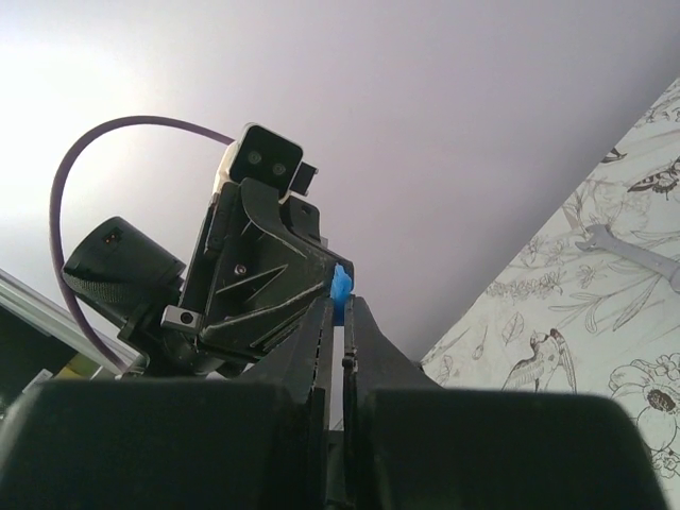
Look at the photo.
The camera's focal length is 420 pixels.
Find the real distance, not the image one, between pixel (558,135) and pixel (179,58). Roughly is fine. Around 56 centimetres.
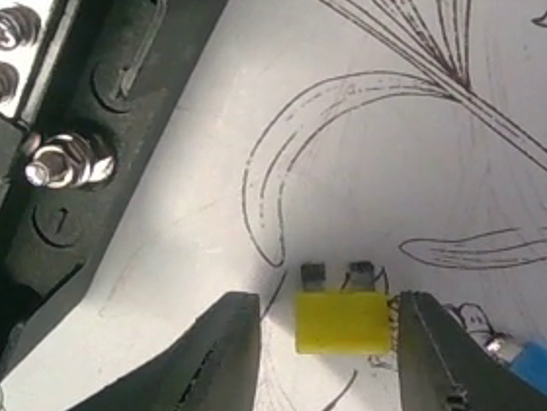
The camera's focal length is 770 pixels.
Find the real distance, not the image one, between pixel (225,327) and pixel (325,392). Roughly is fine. Around 5 centimetres.
